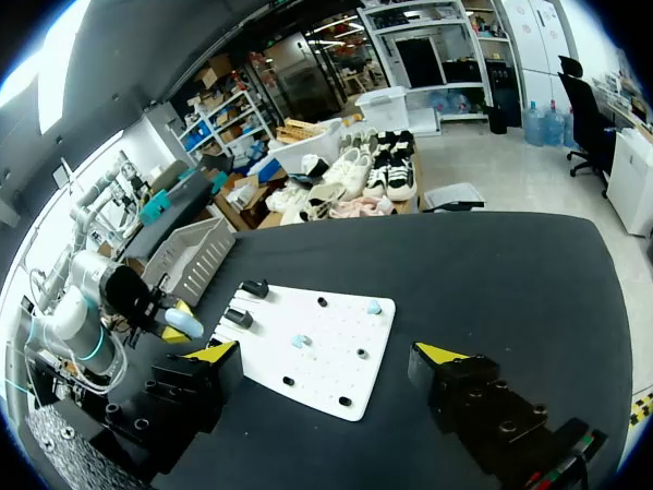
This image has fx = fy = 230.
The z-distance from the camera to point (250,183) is two hundred three centimetres.
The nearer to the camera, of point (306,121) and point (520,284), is point (520,284).
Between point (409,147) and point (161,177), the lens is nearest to point (409,147).
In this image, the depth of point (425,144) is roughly two hundred twenty-three centimetres.
